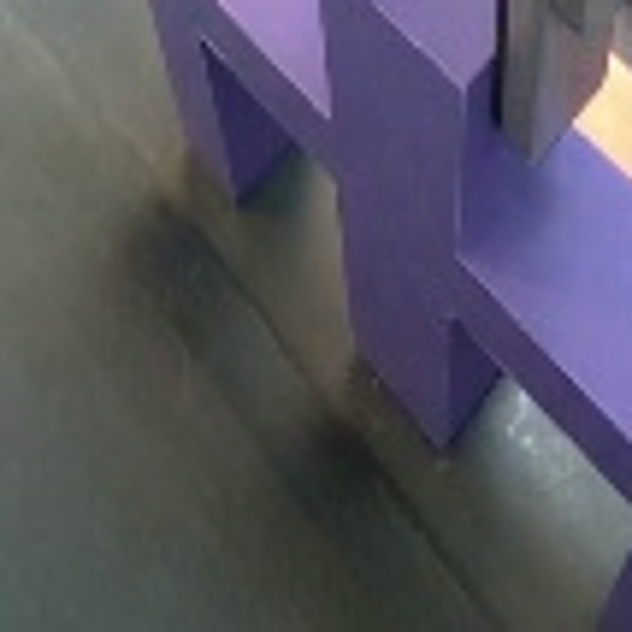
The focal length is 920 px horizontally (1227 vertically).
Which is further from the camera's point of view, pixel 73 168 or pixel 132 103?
pixel 132 103

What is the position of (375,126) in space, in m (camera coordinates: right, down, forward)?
(0.010, -0.025, 0.159)

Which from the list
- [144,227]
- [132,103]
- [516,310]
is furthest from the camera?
[132,103]

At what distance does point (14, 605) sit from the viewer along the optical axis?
0.14 m

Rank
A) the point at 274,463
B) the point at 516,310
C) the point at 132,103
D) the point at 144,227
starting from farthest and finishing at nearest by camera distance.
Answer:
1. the point at 132,103
2. the point at 144,227
3. the point at 274,463
4. the point at 516,310

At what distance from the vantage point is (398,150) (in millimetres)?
157

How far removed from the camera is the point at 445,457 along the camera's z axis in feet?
0.71

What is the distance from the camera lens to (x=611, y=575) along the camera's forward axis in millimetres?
204

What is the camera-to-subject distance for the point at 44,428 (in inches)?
6.36

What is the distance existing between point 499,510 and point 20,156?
0.12m

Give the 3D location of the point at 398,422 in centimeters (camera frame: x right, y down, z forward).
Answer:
(2.0, 1.9, 22.0)

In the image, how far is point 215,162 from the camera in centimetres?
23.9

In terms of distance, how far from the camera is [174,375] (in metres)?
0.19

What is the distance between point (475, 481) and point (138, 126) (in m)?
0.12

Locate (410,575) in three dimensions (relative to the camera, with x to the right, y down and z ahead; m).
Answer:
(0.018, 0.037, 0.178)

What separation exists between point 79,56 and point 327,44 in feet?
0.42

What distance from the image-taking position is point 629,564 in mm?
172

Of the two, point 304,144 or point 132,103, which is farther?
point 132,103

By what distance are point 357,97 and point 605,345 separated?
0.05 metres

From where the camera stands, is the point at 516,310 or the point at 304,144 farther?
the point at 304,144

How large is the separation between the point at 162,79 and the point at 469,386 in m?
0.11

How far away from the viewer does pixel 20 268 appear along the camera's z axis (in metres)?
0.18

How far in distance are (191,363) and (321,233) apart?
5.8 centimetres
